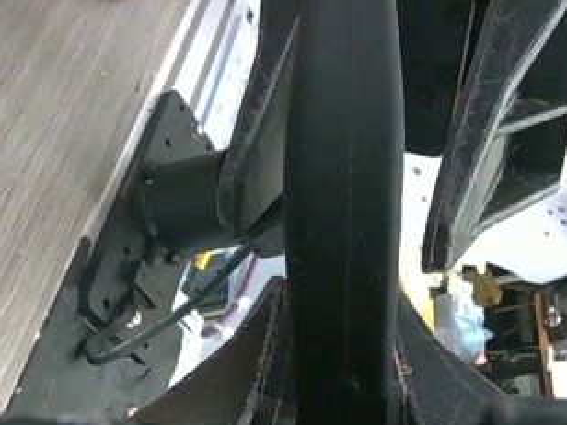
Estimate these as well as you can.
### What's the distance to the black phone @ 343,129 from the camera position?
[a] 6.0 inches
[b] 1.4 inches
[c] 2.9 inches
c

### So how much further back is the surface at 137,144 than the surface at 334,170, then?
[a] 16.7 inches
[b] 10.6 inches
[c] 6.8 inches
a

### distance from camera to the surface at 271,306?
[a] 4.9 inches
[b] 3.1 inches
a

